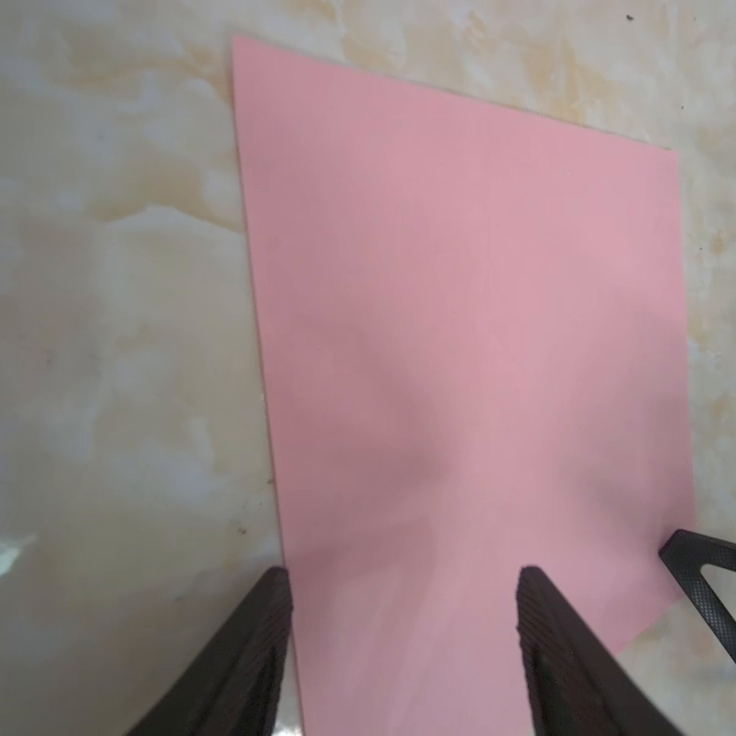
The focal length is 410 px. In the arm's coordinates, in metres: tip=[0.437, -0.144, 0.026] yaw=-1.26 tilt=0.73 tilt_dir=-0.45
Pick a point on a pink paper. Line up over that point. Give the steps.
Pink paper: pixel (467, 236)
Where the gripper would land: (374, 564)
Error right in the picture ≈ 0.030 m
Error up in the picture ≈ 0.086 m
Picture right, in the arm's axes = (cos(yaw), sin(yaw)) = (cos(-1.26), sin(-1.26)) = (0.306, -0.952)
Picture up, in the arm's axes = (-sin(yaw), cos(yaw)) = (0.952, 0.306)
Move = error right × picture right + error up × picture up = 0.030 × (0.306, -0.952) + 0.086 × (0.952, 0.306) = (0.091, -0.002) m
Target = tip + move = (0.437, -0.144) + (0.091, -0.002) = (0.528, -0.146) m
Distance to move = √(0.091² + (-0.002)²) = 0.091 m
Lined up to begin with (within 0.02 m)? 0.091 ≥ 0.02, so no
